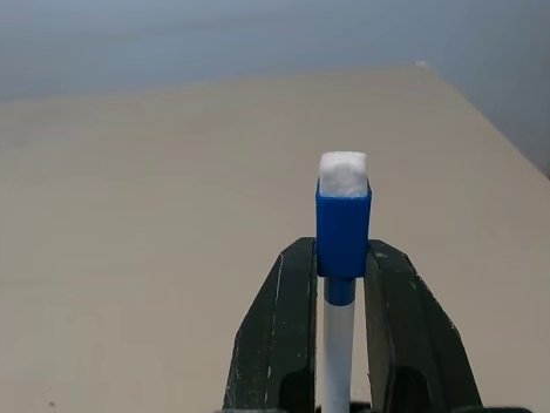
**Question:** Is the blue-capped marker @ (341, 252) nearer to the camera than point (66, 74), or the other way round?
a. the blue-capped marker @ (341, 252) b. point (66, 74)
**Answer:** a.

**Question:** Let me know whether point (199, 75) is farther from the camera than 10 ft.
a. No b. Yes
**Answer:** a.

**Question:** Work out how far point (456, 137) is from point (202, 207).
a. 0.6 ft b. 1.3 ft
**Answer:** b.

